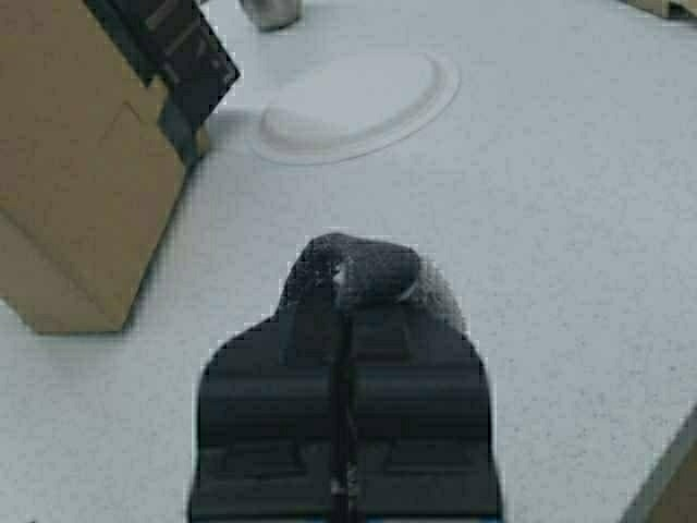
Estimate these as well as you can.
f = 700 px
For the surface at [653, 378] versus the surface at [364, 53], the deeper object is the surface at [364, 53].
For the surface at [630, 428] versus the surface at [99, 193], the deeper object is the surface at [99, 193].
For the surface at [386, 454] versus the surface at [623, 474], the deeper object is the surface at [623, 474].
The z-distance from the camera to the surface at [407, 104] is 628 millimetres.
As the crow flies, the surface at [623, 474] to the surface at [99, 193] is 387 millimetres.
